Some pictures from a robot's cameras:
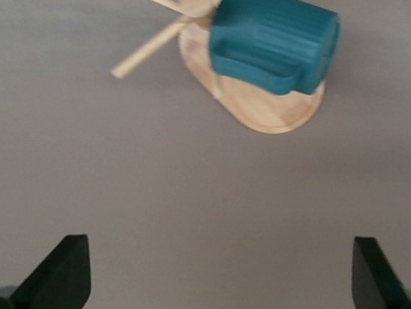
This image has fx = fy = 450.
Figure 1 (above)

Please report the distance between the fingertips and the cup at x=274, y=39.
0.235 meters
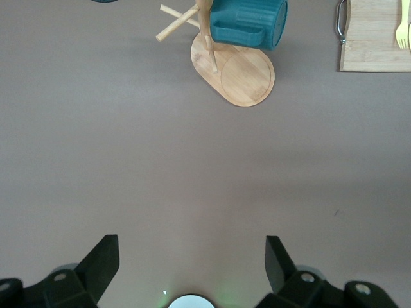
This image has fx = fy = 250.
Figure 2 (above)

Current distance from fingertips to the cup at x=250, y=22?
0.318 meters
